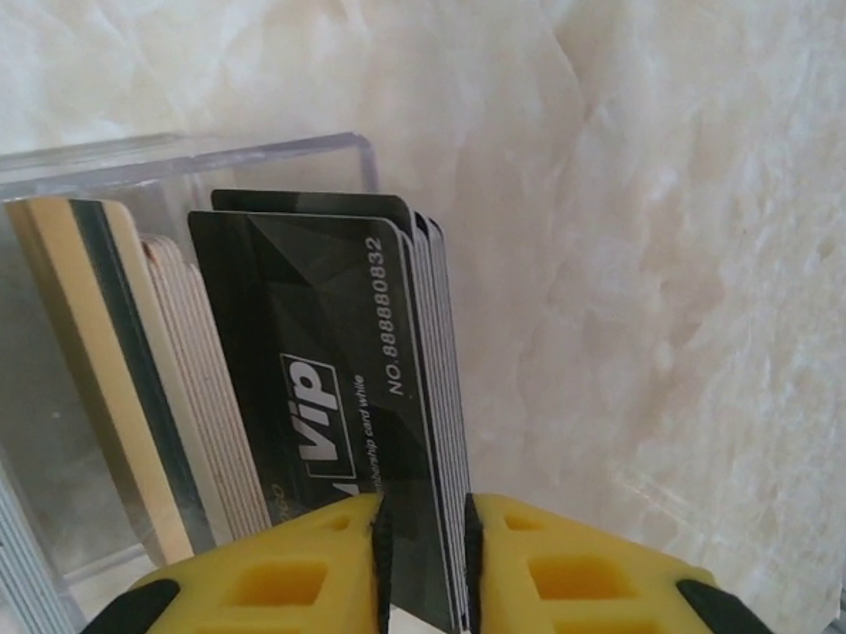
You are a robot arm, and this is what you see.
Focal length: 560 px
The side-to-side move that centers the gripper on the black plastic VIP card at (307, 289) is 2.1 centimeters to the left.
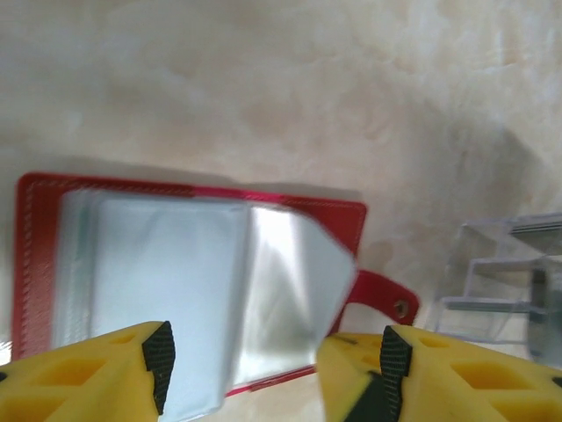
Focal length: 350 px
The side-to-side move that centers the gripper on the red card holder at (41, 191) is 7.9 centimeters to the left.
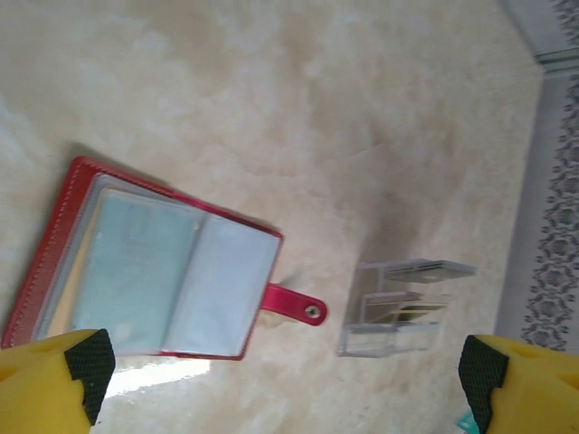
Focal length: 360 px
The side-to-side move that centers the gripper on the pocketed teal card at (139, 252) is 8.5 centimeters to the left.
